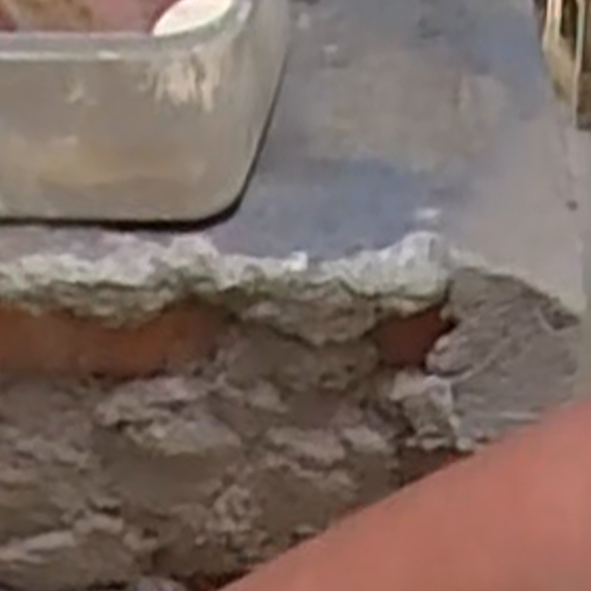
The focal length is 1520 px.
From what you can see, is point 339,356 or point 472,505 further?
point 339,356

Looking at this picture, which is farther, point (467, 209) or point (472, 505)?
point (467, 209)

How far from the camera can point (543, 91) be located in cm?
71.3

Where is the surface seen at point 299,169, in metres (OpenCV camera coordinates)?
(0.002, -0.053, 0.642)

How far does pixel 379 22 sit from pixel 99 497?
0.26 m

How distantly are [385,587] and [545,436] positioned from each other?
2.41 inches

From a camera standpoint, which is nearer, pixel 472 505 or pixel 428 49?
pixel 472 505

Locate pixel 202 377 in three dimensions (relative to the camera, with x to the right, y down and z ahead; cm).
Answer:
(-3.7, 3.3, 62.2)

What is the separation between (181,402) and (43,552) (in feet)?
0.36

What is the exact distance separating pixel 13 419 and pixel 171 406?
0.07 meters

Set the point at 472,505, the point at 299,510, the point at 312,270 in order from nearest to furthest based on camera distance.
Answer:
1. the point at 472,505
2. the point at 312,270
3. the point at 299,510

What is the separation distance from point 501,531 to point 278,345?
213 mm

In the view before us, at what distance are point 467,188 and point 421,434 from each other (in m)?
0.10

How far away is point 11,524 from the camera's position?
2.235ft

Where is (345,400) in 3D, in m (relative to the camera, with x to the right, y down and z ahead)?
(0.021, 0.043, 0.627)

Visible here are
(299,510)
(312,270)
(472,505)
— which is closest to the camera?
(472,505)

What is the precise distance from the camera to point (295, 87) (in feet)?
2.24

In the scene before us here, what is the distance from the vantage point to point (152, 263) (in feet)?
1.93

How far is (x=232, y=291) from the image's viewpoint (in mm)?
590

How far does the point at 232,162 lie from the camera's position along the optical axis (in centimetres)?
61.1

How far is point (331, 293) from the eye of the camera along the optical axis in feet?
1.92

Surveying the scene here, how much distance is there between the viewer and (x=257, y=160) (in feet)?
2.09

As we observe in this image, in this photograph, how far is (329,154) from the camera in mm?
644
